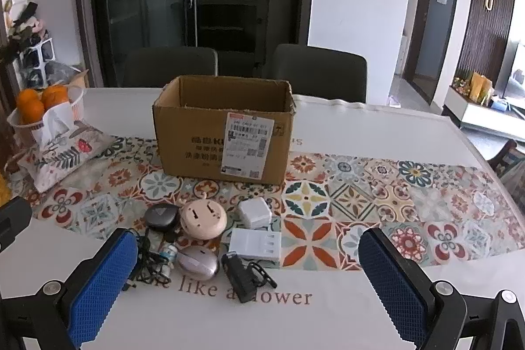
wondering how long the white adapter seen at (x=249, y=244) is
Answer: It comes to about 0.075 metres.
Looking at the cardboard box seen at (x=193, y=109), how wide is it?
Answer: roughly 0.233 metres
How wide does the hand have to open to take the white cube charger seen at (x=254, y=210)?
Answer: Probably around 0.047 metres.
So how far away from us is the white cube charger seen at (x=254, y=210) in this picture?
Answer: I'd say 0.426 metres.
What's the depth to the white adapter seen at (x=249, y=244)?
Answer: The depth is 0.386 metres.
